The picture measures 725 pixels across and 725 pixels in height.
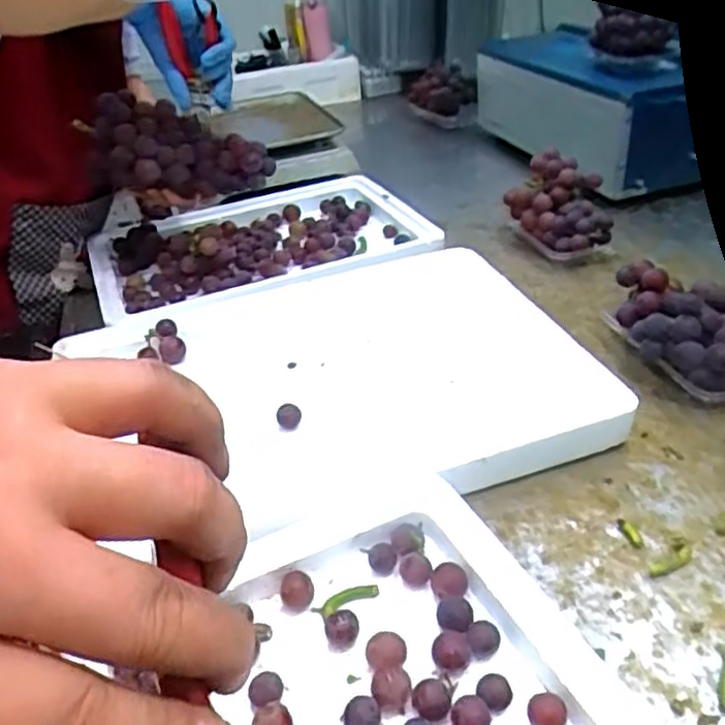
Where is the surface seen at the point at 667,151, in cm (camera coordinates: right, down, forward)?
(44.2, -30.6, 101.3)

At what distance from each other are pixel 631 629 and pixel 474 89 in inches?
47.51

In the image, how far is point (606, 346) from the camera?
0.762 meters

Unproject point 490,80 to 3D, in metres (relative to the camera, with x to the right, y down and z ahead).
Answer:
(0.244, -0.540, 1.337)

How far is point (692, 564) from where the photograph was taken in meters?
0.529

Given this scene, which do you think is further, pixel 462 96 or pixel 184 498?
pixel 462 96

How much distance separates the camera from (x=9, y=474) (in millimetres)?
134

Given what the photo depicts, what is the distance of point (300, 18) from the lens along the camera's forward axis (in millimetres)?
1609

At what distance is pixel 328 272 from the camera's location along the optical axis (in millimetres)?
871

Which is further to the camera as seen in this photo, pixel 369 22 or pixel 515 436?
pixel 369 22

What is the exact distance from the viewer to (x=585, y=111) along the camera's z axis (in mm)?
1117

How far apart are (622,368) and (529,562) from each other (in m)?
0.276

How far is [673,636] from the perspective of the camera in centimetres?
48.4

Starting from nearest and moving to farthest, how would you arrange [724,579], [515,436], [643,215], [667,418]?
1. [724,579]
2. [515,436]
3. [667,418]
4. [643,215]

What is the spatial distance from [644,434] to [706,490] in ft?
0.246

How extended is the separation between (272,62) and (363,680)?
152.2cm

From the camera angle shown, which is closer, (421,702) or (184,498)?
(184,498)

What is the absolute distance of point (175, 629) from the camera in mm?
149

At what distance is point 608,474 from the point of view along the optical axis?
0.612 meters

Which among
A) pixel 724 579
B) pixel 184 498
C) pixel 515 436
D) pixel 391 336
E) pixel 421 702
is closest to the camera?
pixel 184 498

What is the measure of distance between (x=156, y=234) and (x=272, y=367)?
0.384 m

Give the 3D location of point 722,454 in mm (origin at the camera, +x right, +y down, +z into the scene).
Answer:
(319, 82, 621)

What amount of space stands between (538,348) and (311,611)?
343mm
